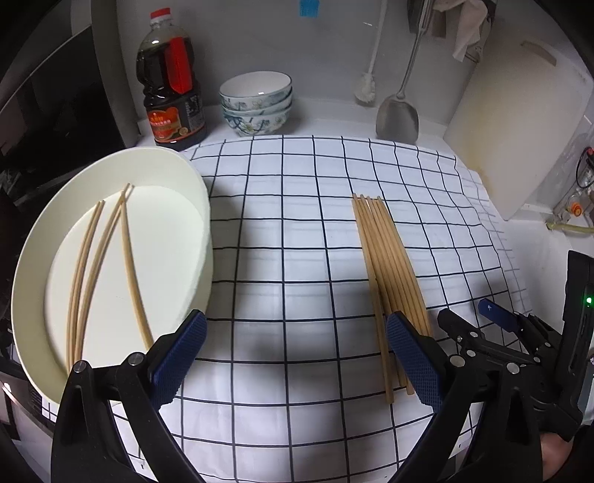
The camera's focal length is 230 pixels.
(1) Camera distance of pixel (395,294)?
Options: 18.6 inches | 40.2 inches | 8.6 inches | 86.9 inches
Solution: 8.6 inches
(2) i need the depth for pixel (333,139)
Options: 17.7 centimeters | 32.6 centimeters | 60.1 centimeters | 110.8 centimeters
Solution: 32.6 centimeters
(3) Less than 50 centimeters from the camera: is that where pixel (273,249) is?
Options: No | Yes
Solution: Yes
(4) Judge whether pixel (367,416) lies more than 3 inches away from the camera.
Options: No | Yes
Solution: Yes
